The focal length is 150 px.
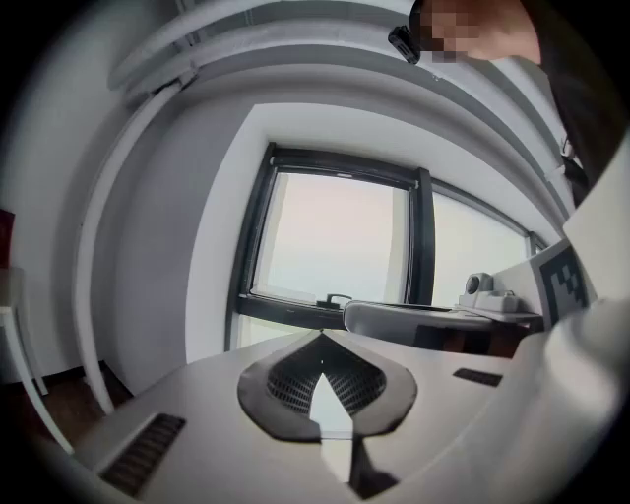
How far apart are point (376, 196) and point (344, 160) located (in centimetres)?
26.8

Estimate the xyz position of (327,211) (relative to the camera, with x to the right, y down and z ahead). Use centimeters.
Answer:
(5.1, -22.1, 73.9)

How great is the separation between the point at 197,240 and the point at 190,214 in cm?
11.4

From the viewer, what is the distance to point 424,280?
65.0 cm

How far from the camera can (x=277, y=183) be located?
0.73 metres

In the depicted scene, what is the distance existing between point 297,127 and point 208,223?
0.63m

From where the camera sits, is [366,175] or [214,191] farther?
[366,175]

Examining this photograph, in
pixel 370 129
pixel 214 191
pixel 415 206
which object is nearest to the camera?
pixel 214 191

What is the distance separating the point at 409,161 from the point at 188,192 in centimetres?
108.9

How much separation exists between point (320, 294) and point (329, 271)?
4.74 inches

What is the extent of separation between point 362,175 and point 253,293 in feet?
2.75

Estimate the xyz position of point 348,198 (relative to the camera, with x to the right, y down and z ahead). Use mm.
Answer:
(167, -296, 747)

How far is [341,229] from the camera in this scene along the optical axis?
72.8cm

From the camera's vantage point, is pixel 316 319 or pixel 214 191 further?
pixel 316 319

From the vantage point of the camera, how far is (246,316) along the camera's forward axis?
25.55 inches

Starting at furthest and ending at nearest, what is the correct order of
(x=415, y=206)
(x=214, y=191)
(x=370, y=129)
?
1. (x=415, y=206)
2. (x=370, y=129)
3. (x=214, y=191)

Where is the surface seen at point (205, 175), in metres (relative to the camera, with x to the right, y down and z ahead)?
(-0.414, -0.292, 0.435)

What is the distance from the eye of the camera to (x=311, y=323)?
24.49 inches

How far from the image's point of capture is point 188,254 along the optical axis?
388mm

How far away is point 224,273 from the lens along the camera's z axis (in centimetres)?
54.9

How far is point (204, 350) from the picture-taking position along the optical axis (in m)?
0.43

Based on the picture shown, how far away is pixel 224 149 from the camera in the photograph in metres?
0.45
